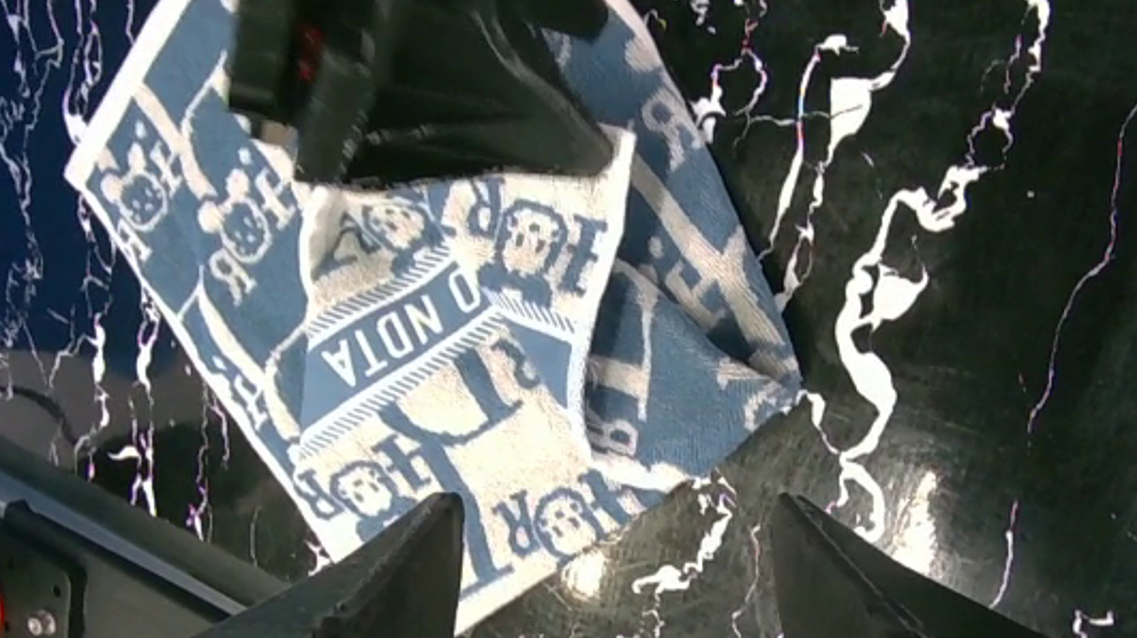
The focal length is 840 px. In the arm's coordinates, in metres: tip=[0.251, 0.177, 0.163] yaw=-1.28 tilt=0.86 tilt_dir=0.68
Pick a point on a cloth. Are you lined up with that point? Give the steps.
Cloth: at (538, 347)
Going straight down, the gripper lands at: (801, 424)
Gap right in the image ~ -0.078 m
Gap up in the image ~ 0.026 m
Image right, in the arm's axes = (cos(yaw), sin(yaw)) = (cos(-1.28), sin(-1.28)) = (0.287, -0.958)
Image up, in the arm's axes = (-sin(yaw), cos(yaw)) = (0.958, 0.287)
Move = gap right * image right + gap up * image up = -0.078 * (0.287, -0.958) + 0.026 * (0.958, 0.287) = (0.003, 0.082) m
New position = tip + move = (0.251, 0.177) + (0.003, 0.082) = (0.254, 0.259) m
Distance to move = sqrt(0.003**2 + 0.082**2) = 0.082 m
Lined up (within 0.02 m)? 0.082 >= 0.02, so no
